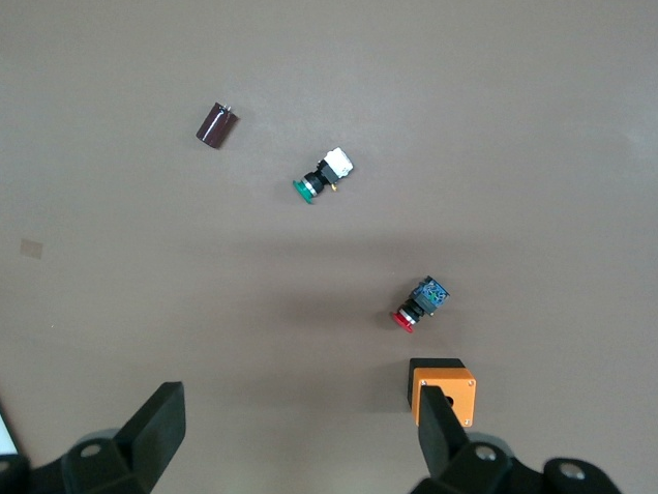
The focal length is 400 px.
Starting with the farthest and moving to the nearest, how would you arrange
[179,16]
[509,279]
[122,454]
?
[509,279] → [179,16] → [122,454]

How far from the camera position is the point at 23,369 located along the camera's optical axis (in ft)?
1.947

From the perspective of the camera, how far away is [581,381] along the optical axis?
600 mm

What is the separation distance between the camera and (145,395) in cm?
60.3

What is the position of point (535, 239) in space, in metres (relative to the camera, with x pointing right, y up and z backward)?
(0.291, 0.010, -0.560)

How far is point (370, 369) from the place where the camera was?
1.953 feet

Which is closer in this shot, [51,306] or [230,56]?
[230,56]

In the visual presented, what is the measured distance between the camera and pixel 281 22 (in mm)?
506

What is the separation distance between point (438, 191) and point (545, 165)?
0.150m

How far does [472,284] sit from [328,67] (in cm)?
35.6

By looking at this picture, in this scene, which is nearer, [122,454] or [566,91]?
[122,454]

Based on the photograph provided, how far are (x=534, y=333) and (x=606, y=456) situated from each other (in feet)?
0.809

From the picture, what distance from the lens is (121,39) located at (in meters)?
0.510

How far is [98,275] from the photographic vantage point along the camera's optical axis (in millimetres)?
568

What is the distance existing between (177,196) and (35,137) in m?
0.200

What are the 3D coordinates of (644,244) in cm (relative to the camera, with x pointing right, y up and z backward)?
(44.9, 0.3, -56.2)

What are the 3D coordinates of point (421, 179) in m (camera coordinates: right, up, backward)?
(0.126, 0.091, -0.544)

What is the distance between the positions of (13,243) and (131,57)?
0.308m

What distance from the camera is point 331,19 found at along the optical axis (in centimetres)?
50.6

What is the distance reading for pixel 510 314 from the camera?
1.903ft

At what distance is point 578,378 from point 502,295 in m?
0.184

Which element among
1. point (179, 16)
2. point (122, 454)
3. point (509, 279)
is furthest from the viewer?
point (509, 279)

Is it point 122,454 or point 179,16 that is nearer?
point 122,454
